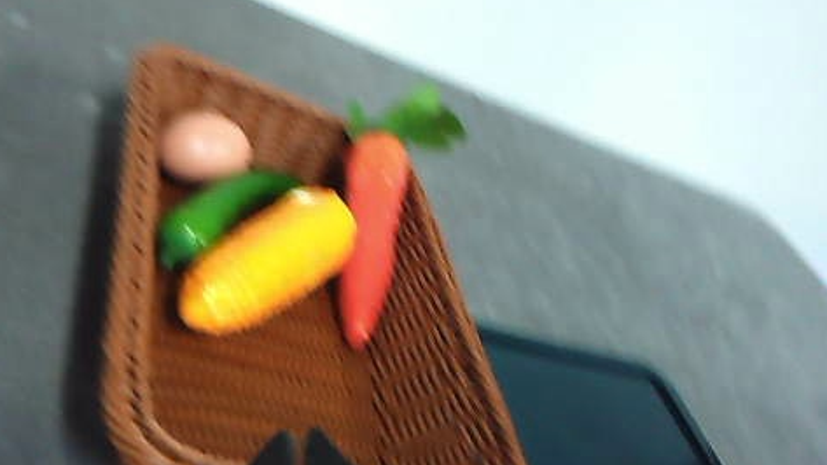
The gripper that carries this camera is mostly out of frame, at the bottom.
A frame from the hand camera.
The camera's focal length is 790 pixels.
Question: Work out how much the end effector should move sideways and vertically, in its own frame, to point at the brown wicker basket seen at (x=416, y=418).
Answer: 2.3 inches to the right; 5.9 inches down

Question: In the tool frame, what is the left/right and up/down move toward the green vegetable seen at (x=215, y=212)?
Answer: 1.8 inches to the left; 2.1 inches down

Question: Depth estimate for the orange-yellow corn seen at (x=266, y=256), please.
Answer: 15.7 inches

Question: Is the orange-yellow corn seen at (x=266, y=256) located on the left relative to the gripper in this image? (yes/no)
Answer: yes

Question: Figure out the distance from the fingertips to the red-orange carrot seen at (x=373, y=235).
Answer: 13.8 inches

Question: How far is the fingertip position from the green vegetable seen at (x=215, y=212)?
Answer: 12.2 inches

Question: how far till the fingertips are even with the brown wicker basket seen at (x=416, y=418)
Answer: 9.9 inches

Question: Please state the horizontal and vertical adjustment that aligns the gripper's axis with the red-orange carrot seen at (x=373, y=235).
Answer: 1.7 inches to the right; 3.1 inches down

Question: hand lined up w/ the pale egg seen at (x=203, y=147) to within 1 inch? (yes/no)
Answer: no

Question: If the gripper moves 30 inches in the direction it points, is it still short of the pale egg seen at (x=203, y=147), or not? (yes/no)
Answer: no

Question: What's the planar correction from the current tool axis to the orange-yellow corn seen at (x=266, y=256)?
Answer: 0.7 inches to the left; 2.6 inches down

